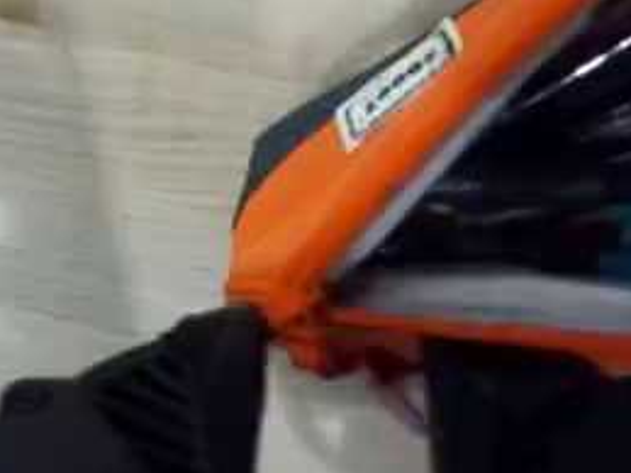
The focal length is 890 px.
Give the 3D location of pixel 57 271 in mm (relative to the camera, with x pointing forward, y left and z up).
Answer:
(293, 84, -12)

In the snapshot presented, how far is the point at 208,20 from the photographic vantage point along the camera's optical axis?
0.268 meters

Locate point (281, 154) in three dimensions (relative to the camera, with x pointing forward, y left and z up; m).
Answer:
(0.239, 0.009, 0.022)

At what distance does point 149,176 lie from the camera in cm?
28.1

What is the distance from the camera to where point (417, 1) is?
0.253m

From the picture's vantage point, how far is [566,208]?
220 millimetres

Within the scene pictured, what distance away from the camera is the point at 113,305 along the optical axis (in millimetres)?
291

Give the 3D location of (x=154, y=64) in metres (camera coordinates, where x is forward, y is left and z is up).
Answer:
(0.274, 0.049, 0.052)

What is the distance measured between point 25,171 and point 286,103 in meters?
0.089

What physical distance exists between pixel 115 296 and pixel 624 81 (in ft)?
0.551

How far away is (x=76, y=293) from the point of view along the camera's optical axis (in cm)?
29.3

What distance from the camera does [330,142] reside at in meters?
0.228

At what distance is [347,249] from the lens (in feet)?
0.618

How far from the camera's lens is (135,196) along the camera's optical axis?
11.13 inches

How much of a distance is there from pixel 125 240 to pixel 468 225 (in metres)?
0.117

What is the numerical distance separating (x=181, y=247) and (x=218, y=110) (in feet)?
0.146

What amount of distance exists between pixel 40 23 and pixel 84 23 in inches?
0.58
